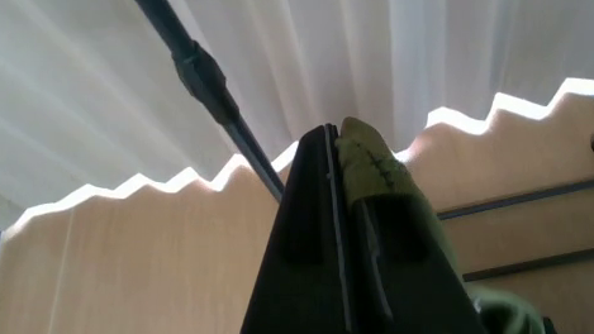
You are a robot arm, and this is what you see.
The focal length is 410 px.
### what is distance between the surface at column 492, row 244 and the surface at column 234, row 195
Best guess: 72.1 cm.

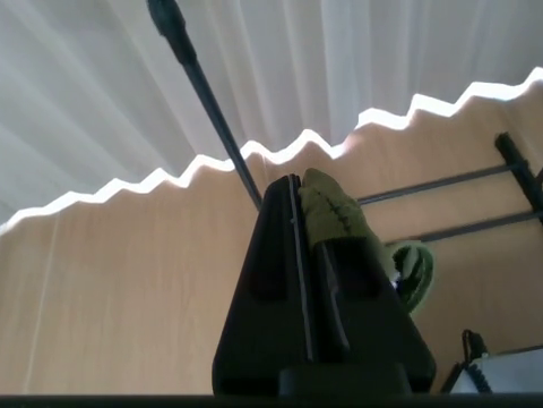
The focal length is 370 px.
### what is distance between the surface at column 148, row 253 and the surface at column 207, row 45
Best guess: 69.2 cm.

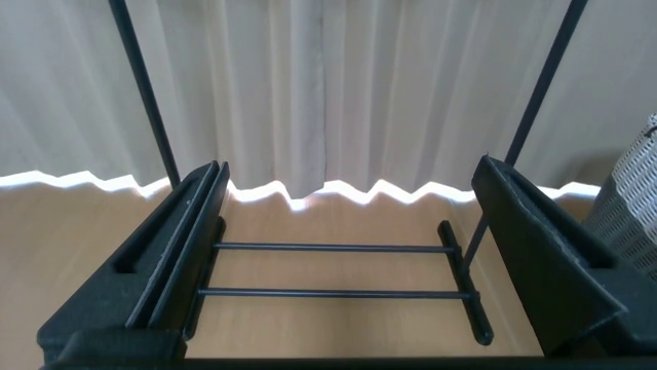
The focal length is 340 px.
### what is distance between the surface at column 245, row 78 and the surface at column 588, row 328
Best guess: 101.3 cm.

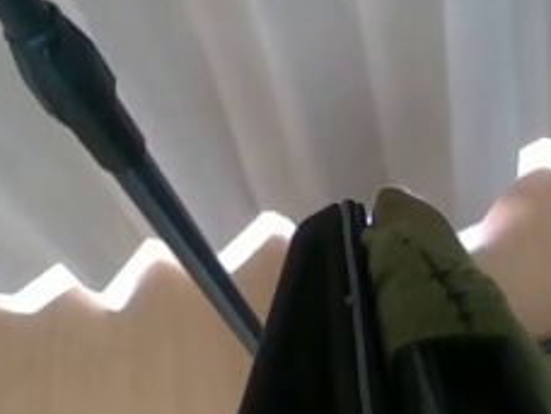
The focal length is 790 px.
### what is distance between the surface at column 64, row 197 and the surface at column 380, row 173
Best guess: 45.1 cm.

